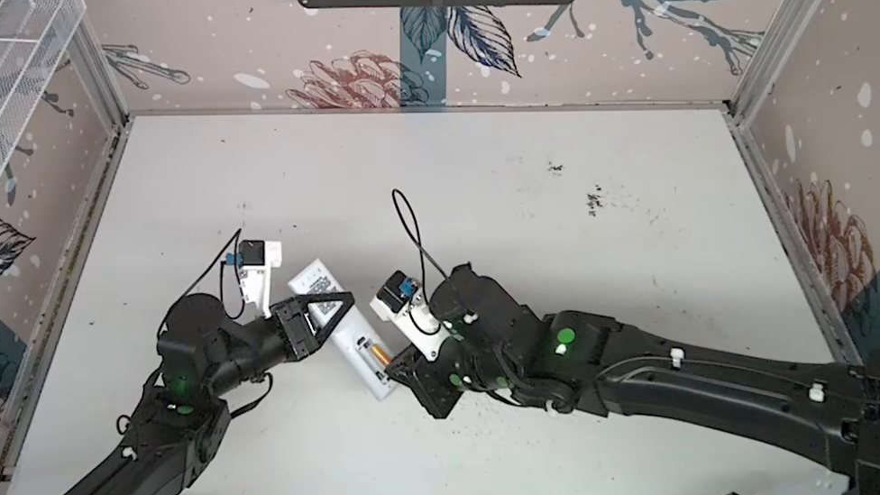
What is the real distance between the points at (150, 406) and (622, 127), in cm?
93.9
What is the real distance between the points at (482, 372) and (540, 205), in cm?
51.1
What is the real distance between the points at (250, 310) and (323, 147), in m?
0.503
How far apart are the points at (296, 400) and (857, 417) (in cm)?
65.9
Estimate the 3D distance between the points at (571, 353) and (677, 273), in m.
0.544
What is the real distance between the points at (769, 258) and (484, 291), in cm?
67.6
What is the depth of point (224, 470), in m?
0.840
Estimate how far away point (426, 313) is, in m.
0.980
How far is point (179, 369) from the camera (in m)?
0.647
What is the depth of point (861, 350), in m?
0.967
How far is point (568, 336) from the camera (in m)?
0.580
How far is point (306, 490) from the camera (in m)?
0.838
